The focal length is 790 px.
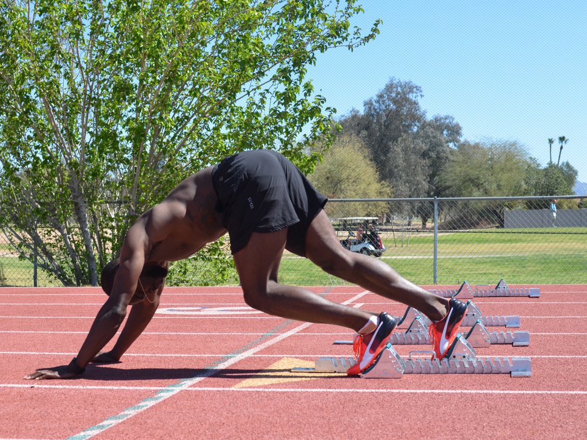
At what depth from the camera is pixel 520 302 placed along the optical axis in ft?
35.4

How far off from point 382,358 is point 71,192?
11381mm

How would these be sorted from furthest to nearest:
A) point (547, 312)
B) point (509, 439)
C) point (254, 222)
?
point (547, 312) → point (254, 222) → point (509, 439)

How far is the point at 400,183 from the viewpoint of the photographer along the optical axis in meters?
69.6

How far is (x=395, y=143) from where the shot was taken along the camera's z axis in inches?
2822

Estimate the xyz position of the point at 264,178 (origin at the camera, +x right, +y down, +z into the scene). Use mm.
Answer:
(-179, -258, 4938)

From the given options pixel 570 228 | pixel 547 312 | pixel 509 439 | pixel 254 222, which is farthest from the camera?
pixel 570 228

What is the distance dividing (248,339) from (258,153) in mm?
2768

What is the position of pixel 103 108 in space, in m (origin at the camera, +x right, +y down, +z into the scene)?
(-3.54, -2.07, 14.62)

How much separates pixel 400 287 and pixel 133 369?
213cm

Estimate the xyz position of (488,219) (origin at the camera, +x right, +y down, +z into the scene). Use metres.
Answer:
(5.33, -0.02, 21.63)

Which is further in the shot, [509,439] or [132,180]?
[132,180]

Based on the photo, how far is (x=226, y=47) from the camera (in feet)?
49.6

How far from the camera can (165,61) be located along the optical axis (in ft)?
46.9

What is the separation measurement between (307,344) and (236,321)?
1.99 metres

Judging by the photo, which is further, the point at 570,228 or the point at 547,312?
the point at 570,228

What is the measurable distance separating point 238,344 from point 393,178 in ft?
211

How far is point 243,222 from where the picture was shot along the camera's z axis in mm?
4933

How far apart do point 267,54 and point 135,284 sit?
1078 cm

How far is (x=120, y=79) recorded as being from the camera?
14.4 metres

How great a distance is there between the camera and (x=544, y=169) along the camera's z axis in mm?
75751

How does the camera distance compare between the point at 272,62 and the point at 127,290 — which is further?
the point at 272,62

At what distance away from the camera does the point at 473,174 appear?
70.5 metres
